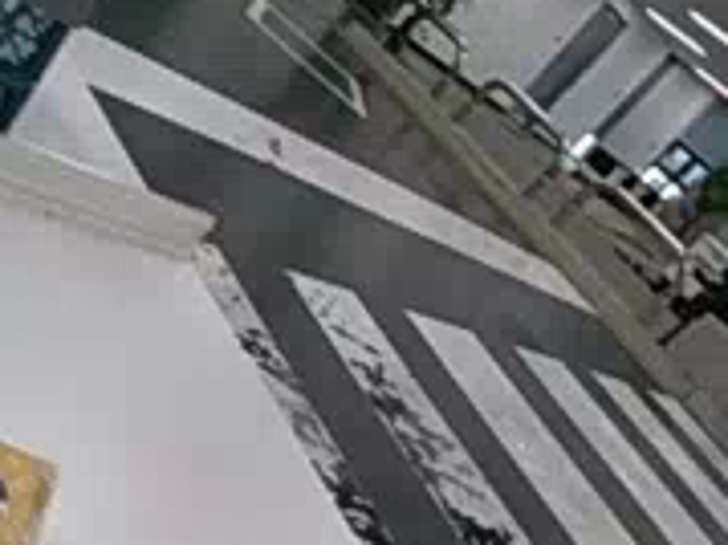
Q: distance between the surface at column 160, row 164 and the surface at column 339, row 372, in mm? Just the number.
967

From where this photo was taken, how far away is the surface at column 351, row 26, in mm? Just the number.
9112

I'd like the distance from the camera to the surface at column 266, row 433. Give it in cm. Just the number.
61.7

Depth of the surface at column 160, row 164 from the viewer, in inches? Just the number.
119.1

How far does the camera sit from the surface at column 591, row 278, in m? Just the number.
6.936

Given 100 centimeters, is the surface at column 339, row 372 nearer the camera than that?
No

